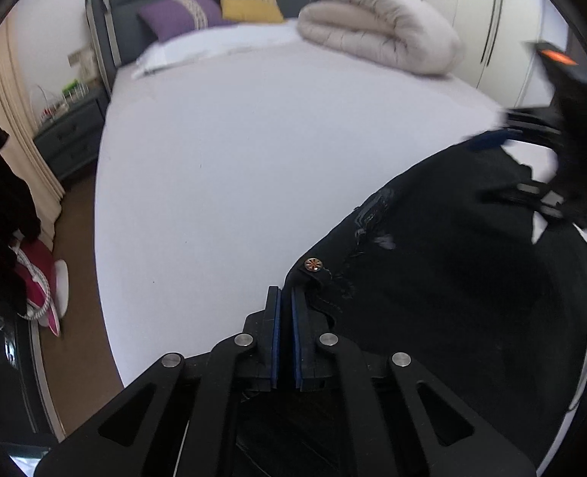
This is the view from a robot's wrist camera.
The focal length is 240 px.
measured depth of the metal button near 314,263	13 centimetres
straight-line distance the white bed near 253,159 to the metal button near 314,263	17 centimetres
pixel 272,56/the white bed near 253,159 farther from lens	pixel 272,56
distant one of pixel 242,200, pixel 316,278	pixel 242,200
